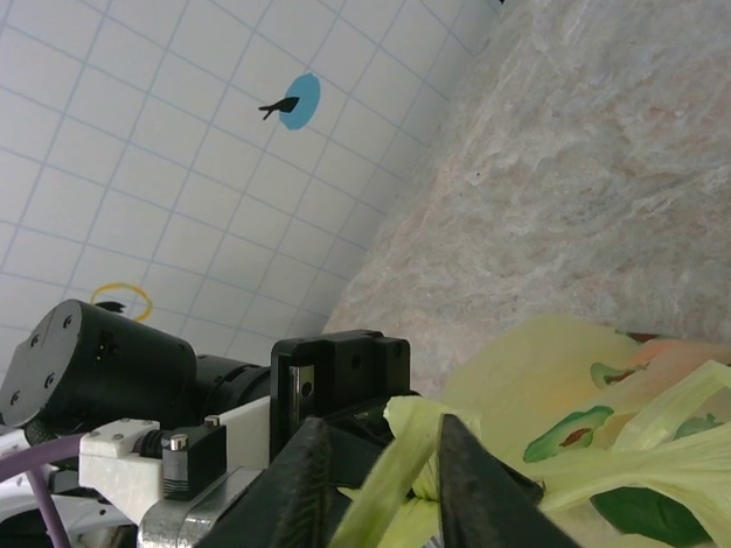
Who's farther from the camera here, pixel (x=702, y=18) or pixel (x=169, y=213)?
Pixel (x=169, y=213) is the farther one.

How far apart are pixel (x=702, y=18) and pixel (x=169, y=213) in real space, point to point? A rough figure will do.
approx 664 mm

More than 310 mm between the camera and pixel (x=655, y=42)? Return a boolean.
True

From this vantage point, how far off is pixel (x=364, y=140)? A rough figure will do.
Estimated at 738 mm.

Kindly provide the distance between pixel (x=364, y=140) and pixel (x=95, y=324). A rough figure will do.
That's roughly 605 mm.

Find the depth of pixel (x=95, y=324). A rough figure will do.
Depth: 193 mm.

